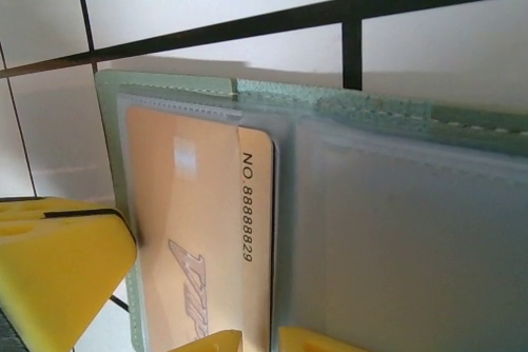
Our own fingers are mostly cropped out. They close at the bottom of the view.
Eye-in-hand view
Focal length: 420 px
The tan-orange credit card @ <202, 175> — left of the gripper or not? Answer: Yes.
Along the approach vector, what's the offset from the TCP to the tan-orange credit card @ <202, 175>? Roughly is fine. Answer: 2 centimetres.
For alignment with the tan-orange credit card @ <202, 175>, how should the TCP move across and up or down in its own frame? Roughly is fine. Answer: 1 centimetre to the left / 3 centimetres up.
